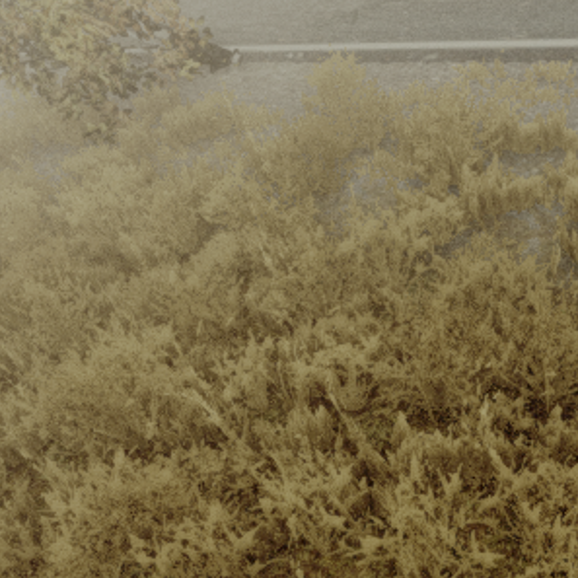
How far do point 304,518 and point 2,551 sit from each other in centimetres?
156

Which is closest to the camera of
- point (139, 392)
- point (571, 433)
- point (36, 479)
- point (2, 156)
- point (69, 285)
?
point (571, 433)

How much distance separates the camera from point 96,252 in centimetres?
578

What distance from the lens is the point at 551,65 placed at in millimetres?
6563

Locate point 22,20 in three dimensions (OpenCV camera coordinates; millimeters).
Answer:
(-2807, -2826, 7594)

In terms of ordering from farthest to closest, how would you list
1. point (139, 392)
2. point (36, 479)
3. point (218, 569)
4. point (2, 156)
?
point (2, 156), point (36, 479), point (139, 392), point (218, 569)

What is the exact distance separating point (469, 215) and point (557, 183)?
29.8 inches

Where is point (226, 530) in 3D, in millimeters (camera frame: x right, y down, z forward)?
(-267, 1079, 2700)

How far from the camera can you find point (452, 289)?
12.2 ft

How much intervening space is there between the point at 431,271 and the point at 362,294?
69 cm

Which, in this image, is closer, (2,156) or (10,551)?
(10,551)

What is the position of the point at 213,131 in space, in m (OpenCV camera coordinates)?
(-0.79, -1.71, 7.45)

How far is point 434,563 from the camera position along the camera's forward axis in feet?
8.57

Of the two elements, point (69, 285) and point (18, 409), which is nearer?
point (18, 409)

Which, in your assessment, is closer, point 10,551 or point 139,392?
point 10,551

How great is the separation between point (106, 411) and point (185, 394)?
1.67 ft

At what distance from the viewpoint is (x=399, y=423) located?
3248mm

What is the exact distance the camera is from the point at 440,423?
3586 millimetres

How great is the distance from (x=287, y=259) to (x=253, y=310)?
55 centimetres

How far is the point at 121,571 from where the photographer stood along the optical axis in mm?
3027

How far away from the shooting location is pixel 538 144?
18.6ft

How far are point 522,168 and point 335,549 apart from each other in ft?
12.4

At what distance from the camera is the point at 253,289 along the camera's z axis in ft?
16.4
